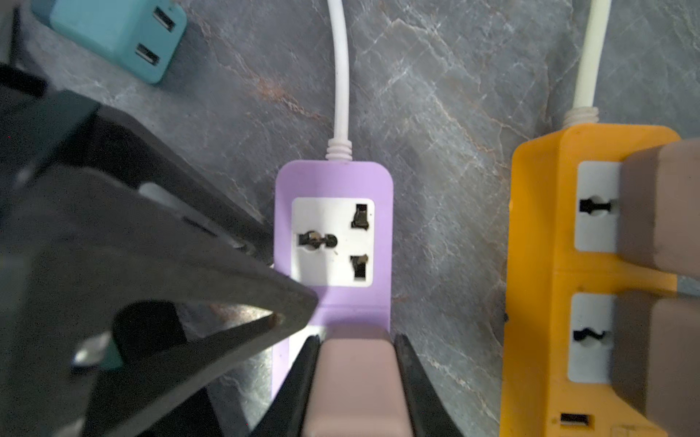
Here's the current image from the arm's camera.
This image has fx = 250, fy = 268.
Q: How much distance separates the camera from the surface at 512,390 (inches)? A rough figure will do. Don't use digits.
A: five inches
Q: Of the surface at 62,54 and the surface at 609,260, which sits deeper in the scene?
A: the surface at 62,54
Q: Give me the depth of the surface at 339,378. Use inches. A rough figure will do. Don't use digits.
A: three inches
